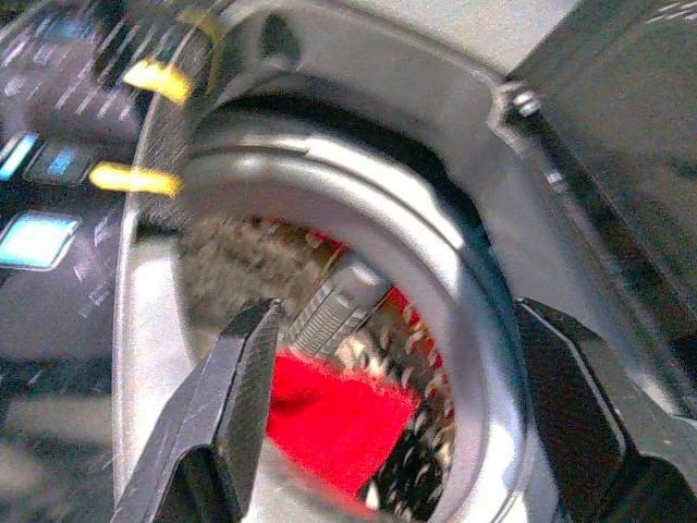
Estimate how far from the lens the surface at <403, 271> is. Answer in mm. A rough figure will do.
It's 532 mm away.
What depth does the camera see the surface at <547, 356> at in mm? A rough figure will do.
Its depth is about 94 mm.
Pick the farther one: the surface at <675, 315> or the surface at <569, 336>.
The surface at <675, 315> is the farther one.
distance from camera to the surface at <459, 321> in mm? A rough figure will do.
475 mm or so.
